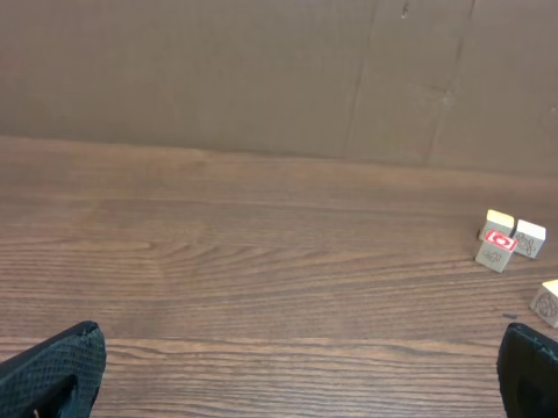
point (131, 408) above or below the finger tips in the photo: below
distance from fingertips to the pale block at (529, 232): 44cm
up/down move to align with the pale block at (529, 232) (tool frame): 14cm down
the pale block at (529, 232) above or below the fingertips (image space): above
